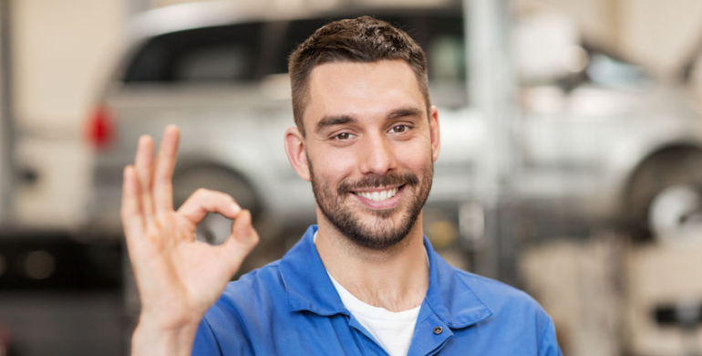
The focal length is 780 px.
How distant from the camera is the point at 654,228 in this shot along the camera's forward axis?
3768 mm

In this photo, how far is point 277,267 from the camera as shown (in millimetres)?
1166

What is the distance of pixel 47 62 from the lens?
6.79 meters

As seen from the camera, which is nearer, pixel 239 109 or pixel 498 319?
pixel 498 319

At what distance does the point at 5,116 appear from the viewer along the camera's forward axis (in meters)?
6.63

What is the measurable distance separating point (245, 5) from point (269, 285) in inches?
115

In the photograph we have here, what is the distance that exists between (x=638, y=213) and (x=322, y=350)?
305cm

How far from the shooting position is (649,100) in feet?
12.0

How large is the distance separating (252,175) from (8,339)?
129cm

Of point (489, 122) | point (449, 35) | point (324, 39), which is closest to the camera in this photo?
point (324, 39)

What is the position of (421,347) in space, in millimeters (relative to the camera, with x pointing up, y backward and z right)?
(-231, -1070, 97)

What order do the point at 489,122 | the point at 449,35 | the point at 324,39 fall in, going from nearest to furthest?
1. the point at 324,39
2. the point at 489,122
3. the point at 449,35

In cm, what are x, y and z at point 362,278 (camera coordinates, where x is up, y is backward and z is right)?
(-15, -115, 2)

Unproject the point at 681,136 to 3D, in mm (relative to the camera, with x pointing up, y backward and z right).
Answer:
(194, -3662, 1546)

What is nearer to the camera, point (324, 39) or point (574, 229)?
point (324, 39)

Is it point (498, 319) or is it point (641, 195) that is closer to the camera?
point (498, 319)

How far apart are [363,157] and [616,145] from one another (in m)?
2.86

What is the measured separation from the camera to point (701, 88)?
12.8 feet

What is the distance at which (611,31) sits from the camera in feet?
14.5

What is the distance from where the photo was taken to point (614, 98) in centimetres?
367

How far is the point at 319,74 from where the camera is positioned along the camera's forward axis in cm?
110

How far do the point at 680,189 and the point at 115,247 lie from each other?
2665mm

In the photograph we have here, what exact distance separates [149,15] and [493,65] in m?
1.78
